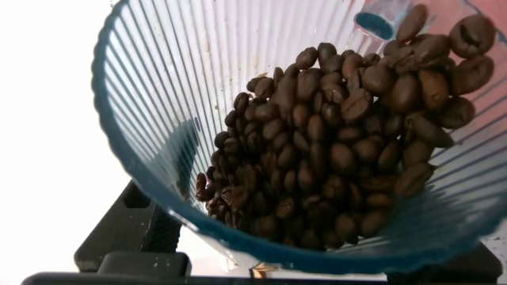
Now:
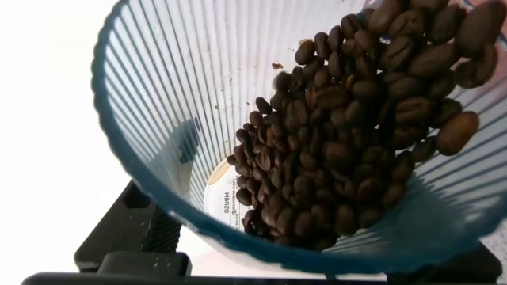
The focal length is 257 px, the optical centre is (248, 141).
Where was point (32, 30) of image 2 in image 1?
out of view
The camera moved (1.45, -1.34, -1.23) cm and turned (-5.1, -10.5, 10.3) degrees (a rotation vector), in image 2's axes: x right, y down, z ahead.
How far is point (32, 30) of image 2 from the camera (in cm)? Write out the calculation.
Match in image 1: out of view, so can't triangulate
Estimated depth ≈ 34.3 cm
